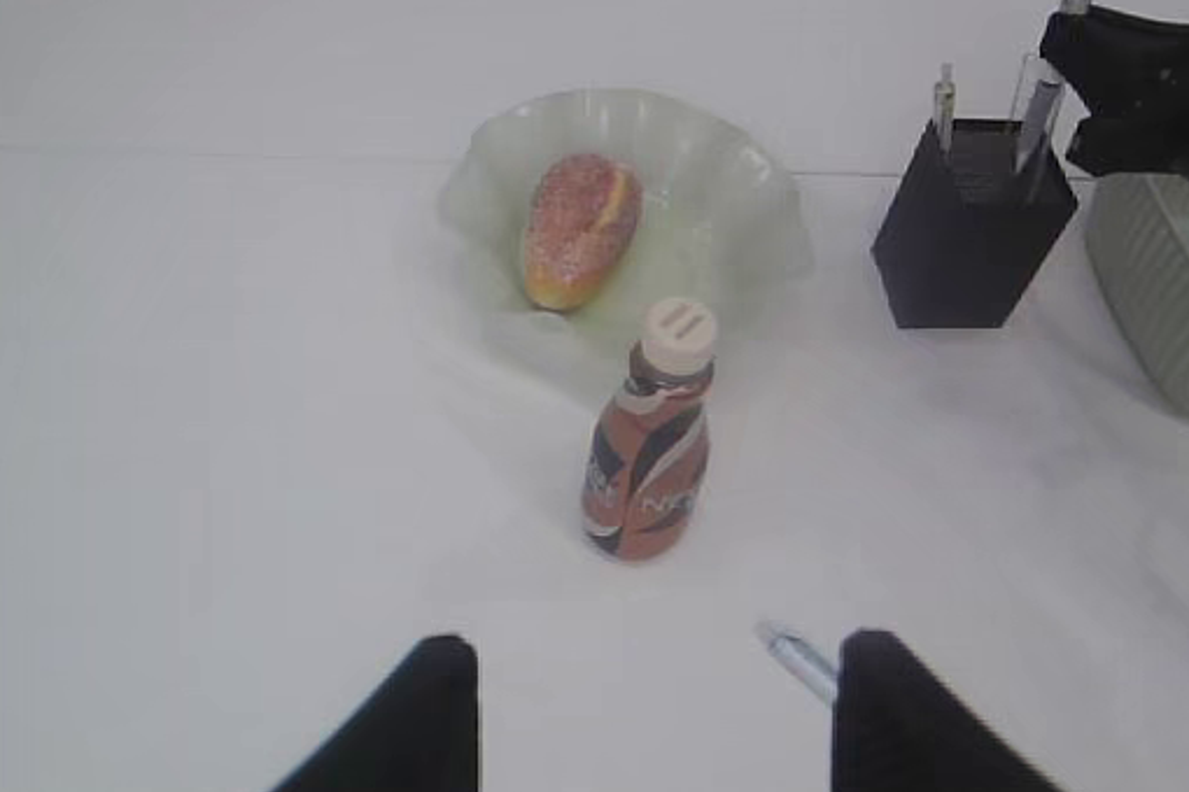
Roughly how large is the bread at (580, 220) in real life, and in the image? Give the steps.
True size ≈ 9.6 cm
Opposite edges: (538, 305), (610, 162)
Size in pixels = √((610 − 538)² + (305 − 162)²) = 160 px
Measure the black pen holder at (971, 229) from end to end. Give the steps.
True size ≈ 12.2 cm
Opposite edges: (929, 327), (1015, 136)
Size in pixels = √((1015 − 929)² + (327 − 136)²) = 209 px
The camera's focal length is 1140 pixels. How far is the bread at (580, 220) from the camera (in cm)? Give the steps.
Distance = focal length × true size ÷ size in pixels = 1140 × 9.6 ÷ 160 = 68.4 cm
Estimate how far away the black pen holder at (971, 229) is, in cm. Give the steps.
Distance = focal length × true size ÷ size in pixels = 1140 × 12.2 ÷ 209 = 66.5 cm
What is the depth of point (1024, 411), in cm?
69.2
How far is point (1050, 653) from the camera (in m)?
0.599
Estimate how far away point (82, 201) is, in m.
0.690
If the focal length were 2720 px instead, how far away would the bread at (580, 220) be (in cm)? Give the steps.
Distance = focal length × true size ÷ size in pixels = 2720 × 9.6 ÷ 160 = 163.2 cm
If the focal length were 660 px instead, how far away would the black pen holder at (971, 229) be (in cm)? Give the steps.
Distance = focal length × true size ÷ size in pixels = 660 × 12.2 ÷ 209 = 38.5 cm
